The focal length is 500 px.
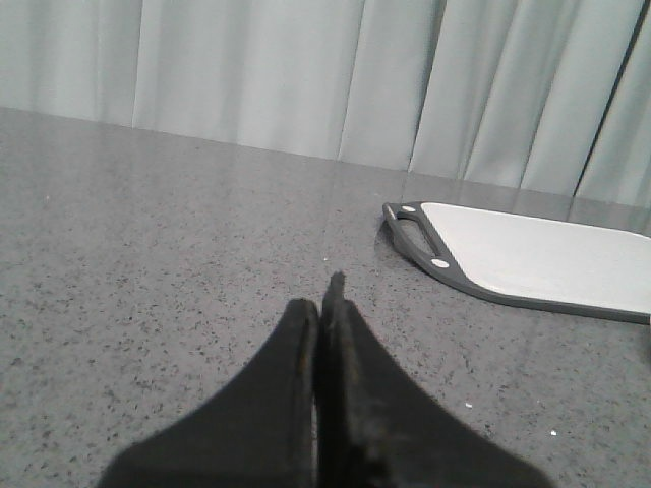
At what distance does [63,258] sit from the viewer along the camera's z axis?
1.135ft

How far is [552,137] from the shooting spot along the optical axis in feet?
2.56

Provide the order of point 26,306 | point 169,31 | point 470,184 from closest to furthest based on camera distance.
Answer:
point 26,306, point 169,31, point 470,184

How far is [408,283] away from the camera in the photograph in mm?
399

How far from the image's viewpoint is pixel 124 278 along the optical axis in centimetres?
33.6

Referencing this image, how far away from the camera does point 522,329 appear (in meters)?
0.36

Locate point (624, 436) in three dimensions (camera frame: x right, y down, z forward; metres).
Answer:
(0.157, 0.114, 0.265)

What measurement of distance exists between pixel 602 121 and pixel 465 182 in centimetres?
23.1

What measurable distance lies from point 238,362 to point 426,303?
16.0cm

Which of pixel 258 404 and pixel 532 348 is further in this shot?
pixel 532 348

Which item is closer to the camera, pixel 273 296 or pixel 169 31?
pixel 273 296

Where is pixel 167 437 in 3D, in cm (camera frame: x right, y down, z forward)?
(-2.0, 2.7, 6.2)

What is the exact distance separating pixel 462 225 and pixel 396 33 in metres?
0.32

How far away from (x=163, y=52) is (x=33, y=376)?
1.906 ft

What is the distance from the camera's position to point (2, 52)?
709mm

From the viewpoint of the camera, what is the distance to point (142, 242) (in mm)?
390

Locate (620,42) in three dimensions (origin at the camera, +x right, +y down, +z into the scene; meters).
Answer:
(0.428, -0.261, 0.730)

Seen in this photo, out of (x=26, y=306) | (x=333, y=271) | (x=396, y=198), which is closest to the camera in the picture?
(x=26, y=306)

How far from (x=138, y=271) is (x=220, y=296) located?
62 mm

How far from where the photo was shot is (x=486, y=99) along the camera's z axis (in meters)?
0.76

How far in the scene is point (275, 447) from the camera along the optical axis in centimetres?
6.0

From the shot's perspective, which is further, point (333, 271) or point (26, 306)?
point (333, 271)

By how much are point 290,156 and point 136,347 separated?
1.688 ft
